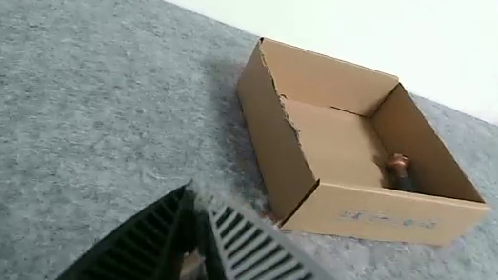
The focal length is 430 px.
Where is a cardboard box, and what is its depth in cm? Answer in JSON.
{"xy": [350, 142], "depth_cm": 38.7}
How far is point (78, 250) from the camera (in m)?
0.214
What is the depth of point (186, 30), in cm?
42.0
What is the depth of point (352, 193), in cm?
25.9
